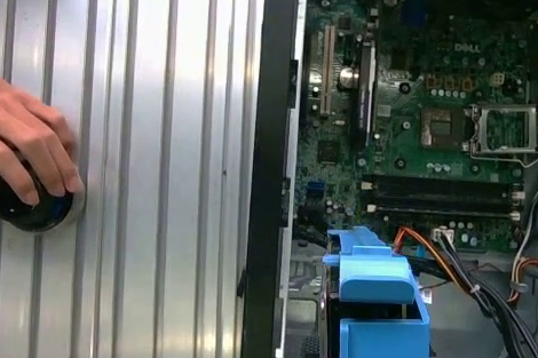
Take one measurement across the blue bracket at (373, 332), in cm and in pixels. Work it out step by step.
Actual span ≈ 2.1 cm
Edge pixels: (340, 335), (428, 328)
Span in pixels = sqrt((428 - 340)^2 + (335 - 328)^2) = 88 px
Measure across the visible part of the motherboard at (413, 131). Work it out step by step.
Actual span ≈ 21.0 cm
Edge pixels: (407, 226), (421, 12)
Span in pixels = sqrt((421 - 407)^2 + (226 - 12)^2) = 214 px
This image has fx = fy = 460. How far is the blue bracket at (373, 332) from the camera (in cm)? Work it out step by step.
Depth = focal length * actual span / span in pixels = 460 * 2.1 / 88 = 11.0 cm
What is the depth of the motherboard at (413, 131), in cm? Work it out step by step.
Depth = focal length * actual span / span in pixels = 460 * 21.0 / 214 = 45.1 cm
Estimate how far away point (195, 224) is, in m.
0.453
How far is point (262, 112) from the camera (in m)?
0.284
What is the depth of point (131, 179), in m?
0.451
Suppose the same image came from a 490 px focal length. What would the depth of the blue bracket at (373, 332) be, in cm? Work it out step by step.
Depth = focal length * actual span / span in pixels = 490 * 2.1 / 88 = 11.7 cm
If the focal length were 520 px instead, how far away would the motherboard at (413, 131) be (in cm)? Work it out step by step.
Depth = focal length * actual span / span in pixels = 520 * 21.0 / 214 = 51.0 cm
